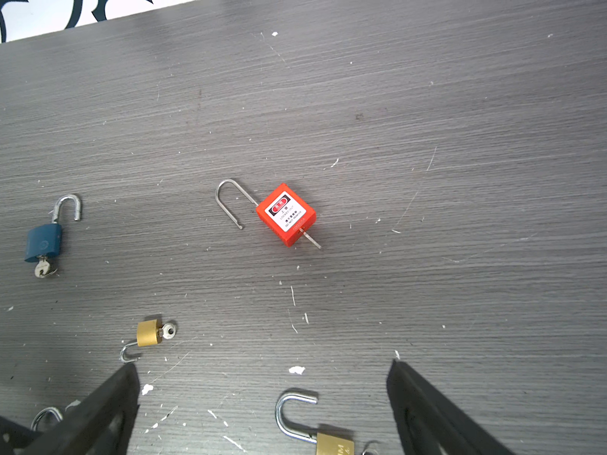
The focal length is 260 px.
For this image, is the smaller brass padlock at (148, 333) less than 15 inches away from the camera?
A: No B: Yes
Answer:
B
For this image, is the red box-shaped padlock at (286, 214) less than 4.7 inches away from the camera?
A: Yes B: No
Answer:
B
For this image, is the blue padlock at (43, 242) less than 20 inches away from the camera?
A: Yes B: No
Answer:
A
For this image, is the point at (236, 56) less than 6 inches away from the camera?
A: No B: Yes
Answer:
A
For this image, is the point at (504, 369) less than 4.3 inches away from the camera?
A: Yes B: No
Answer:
B
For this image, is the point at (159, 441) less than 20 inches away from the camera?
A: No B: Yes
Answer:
B
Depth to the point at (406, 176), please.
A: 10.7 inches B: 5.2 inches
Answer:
A
